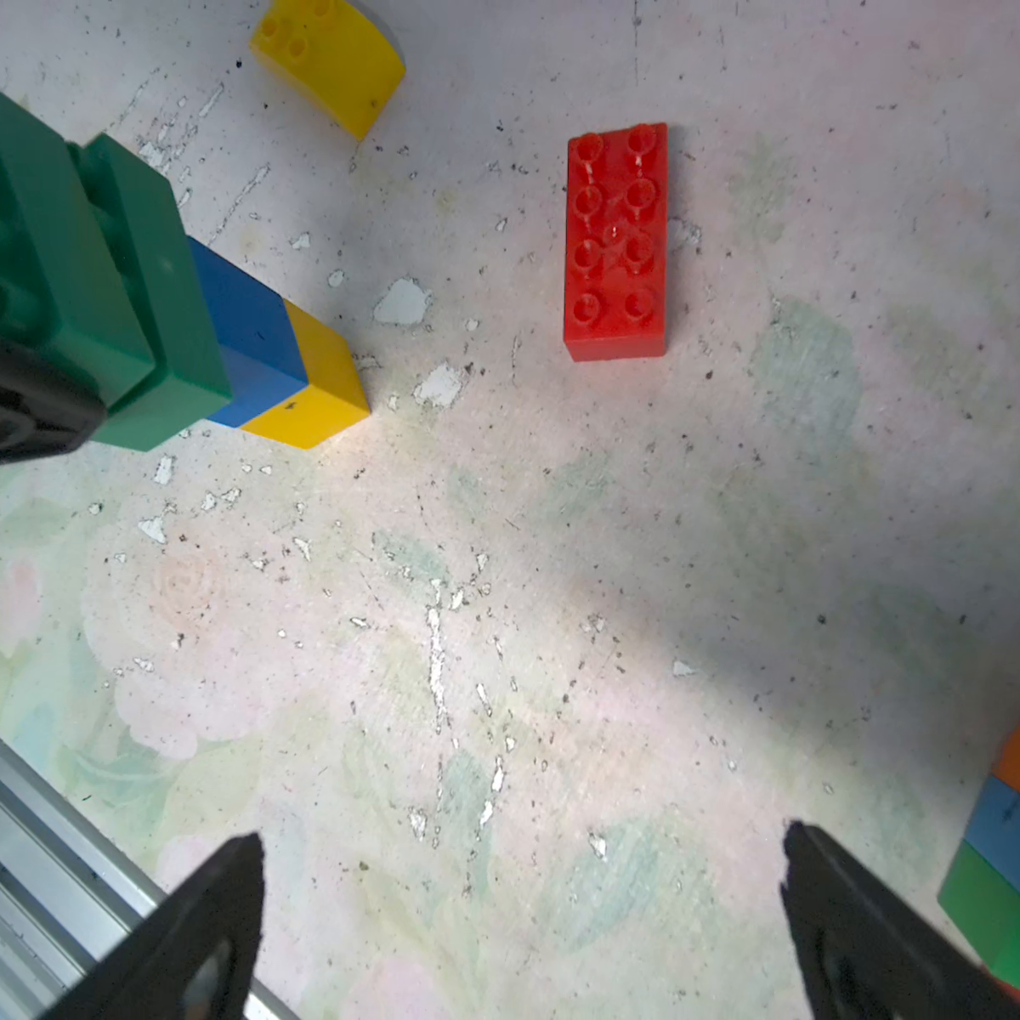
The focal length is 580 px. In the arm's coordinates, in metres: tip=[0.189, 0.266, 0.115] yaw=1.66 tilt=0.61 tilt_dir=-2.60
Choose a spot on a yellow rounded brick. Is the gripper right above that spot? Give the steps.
Yellow rounded brick: pixel (330, 61)
Going straight down, the gripper lands at: (602, 715)
Gap right in the image ≈ -0.097 m
Gap up in the image ≈ 0.221 m
Image right, in the arm's axes = (cos(yaw), sin(yaw)) = (cos(1.66), sin(1.66)) = (-0.089, 0.996)
Image up, in the arm's axes = (-sin(yaw), cos(yaw)) = (-0.996, -0.089)
Move = gap right × image right + gap up × image up = -0.097 × (-0.089, 0.996) + 0.221 × (-0.996, -0.089) = (-0.211, -0.116) m
New position = tip + move = (0.189, 0.266) + (-0.211, -0.116) = (-0.022, 0.150) m
Length of the move = √((-0.211)² + (-0.116)²) = 0.241 m
Lined up (within 0.02 m)? 0.241 ≥ 0.02, so no
